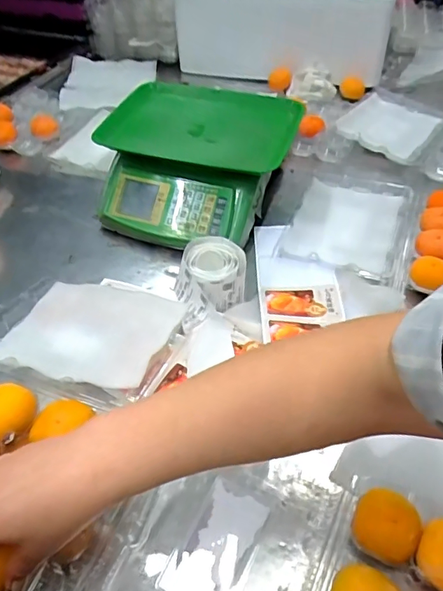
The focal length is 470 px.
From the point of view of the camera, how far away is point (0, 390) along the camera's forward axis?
0.443 m

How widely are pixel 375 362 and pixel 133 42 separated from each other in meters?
1.091

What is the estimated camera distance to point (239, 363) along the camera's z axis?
0.336 m

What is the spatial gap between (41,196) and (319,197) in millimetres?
470

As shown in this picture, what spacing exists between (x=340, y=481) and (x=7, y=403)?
0.329 meters

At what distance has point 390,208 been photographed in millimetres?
756

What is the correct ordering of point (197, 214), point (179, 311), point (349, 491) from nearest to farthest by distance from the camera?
1. point (349, 491)
2. point (179, 311)
3. point (197, 214)

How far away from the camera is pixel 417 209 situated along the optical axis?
0.741 meters

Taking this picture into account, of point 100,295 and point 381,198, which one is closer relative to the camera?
point 100,295

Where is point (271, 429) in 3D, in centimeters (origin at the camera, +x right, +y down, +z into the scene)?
(3.4, 9.1, 31.8)

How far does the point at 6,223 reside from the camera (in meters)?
0.763

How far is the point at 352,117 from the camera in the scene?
89.8cm

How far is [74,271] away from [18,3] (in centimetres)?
102.8

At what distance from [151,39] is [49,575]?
1109 mm

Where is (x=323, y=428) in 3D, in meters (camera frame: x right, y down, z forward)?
(0.070, 0.091, 0.321)

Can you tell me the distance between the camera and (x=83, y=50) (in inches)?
49.32

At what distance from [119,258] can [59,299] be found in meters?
0.133

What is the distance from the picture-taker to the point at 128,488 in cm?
30.4

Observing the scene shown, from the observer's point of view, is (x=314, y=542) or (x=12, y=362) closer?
(x=314, y=542)

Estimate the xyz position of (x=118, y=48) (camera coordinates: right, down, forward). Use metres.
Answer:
(-0.260, -0.620, 1.179)

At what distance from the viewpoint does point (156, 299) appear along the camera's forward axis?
58.4 cm

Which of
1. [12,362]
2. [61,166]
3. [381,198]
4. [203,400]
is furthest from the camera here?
[61,166]
